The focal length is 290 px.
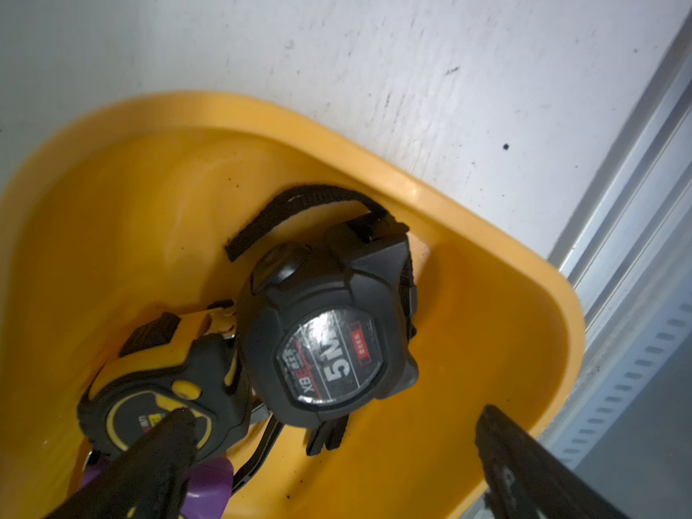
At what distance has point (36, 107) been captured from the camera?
0.096 metres

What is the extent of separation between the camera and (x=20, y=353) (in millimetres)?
69

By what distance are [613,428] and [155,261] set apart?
0.343 m

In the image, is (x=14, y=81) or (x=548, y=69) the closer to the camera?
(x=14, y=81)

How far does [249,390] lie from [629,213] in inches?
8.30

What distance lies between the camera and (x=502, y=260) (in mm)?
75

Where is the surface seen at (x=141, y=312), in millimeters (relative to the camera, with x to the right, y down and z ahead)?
(-90, 22, 125)

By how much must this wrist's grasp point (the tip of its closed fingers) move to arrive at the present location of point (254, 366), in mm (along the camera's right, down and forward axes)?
(-28, -16, 2)

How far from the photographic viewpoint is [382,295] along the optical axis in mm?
101

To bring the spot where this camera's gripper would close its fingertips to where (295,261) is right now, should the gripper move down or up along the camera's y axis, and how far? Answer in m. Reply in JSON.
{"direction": "up", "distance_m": 0.049}

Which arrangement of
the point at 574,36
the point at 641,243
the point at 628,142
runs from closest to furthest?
the point at 574,36
the point at 628,142
the point at 641,243

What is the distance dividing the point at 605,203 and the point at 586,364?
110 mm

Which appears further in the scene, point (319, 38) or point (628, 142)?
point (628, 142)

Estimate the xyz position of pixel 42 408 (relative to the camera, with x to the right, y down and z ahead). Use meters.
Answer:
(-0.095, 0.043, 0.088)

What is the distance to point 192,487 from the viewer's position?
14.3 cm

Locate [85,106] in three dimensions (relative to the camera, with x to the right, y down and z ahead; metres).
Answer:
(-0.092, -0.050, 0.099)

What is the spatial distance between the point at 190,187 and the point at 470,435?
15.1 cm

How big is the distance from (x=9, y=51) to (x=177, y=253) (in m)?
0.078

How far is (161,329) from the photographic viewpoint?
0.374ft

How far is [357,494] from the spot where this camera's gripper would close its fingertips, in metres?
0.110

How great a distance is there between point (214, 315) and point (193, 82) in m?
0.084

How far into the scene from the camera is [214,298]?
0.442 feet

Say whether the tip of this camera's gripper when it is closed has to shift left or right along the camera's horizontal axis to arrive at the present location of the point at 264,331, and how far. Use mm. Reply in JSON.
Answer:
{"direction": "left", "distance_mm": 24}

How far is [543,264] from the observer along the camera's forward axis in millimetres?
78

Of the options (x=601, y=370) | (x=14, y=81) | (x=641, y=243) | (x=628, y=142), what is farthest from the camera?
(x=601, y=370)

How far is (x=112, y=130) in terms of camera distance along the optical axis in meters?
0.049

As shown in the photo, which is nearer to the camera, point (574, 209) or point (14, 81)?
point (14, 81)
